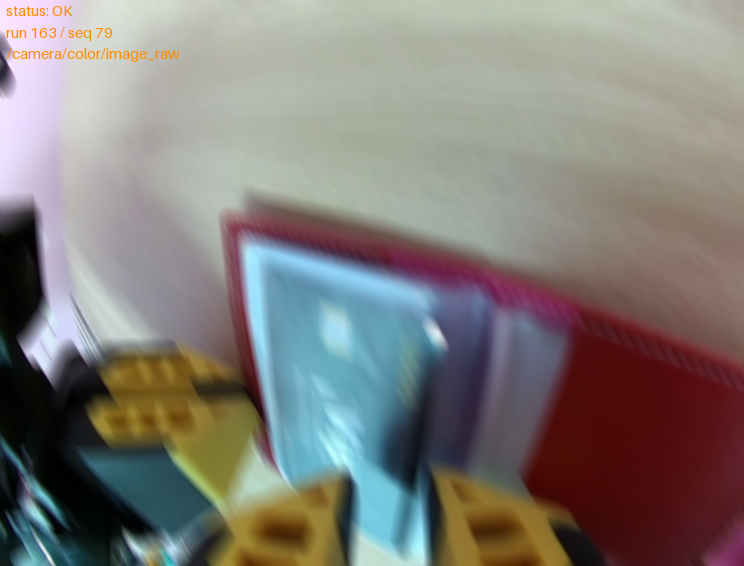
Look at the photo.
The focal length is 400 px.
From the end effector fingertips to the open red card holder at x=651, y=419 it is 6.3 cm.
